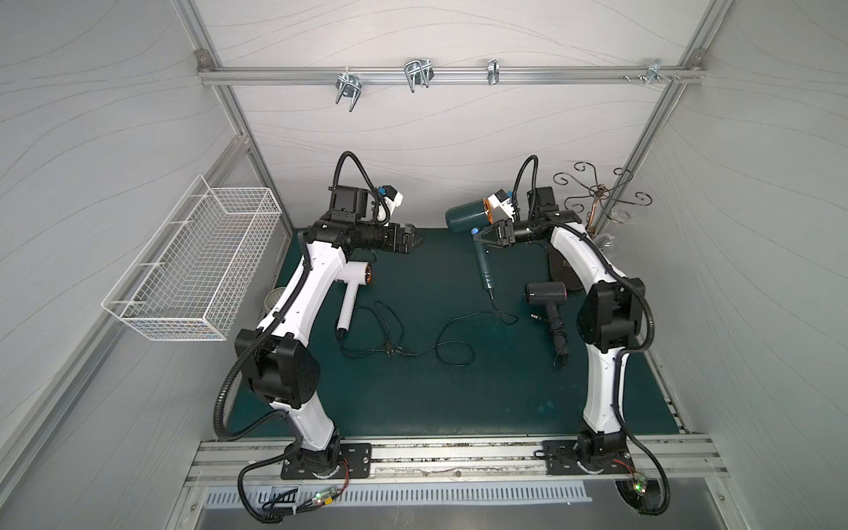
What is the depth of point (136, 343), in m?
0.577
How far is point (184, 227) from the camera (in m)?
0.696
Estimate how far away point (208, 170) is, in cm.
82.3
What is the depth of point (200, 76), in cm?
78.7
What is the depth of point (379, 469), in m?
0.740
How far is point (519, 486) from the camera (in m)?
0.722
